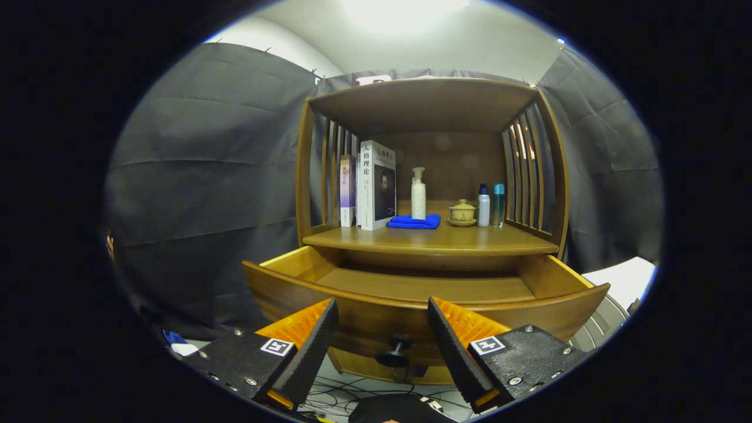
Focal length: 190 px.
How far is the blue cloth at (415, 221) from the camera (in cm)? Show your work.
True size ~ 13.9 cm
Opposite edges: (390, 221), (439, 221)
Apparent size = 439 - 390 = 49 px
Depth = focal length * true size / apparent size = 190 * 13.9 / 49 = 53.9 cm
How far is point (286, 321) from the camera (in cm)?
9.5
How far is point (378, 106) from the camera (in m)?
0.412
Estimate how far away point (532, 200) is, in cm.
37.2
